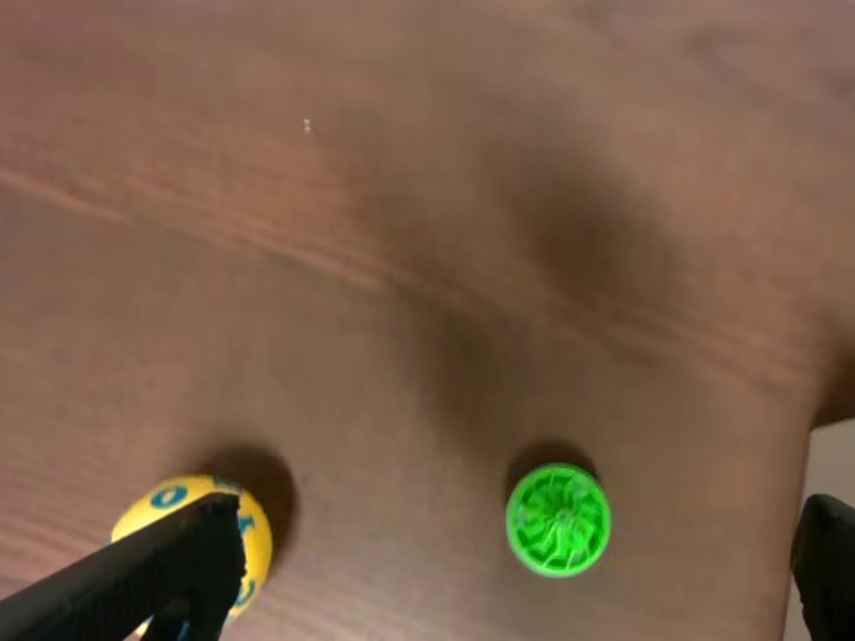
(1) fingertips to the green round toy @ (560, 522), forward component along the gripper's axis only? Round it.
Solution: About 0.14 metres.
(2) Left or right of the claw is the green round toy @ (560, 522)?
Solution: Right for the green round toy @ (560, 522).
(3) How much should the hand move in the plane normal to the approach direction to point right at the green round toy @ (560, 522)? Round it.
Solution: It's 0.02 metres to the right and 0.14 metres down.
